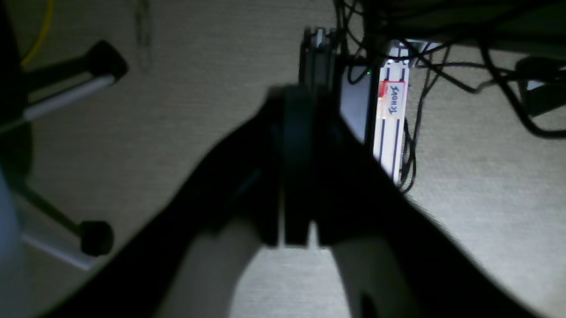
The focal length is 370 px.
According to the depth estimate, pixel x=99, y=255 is 87.9 centimetres from the camera.
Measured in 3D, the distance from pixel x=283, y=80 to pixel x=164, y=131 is 27.8 centimetres.
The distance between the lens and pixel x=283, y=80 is 77.2 centimetres.
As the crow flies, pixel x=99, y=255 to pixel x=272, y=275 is 40.5 centimetres.
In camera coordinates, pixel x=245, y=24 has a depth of 73.8 centimetres.
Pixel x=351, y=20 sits 72.4 centimetres from the camera.
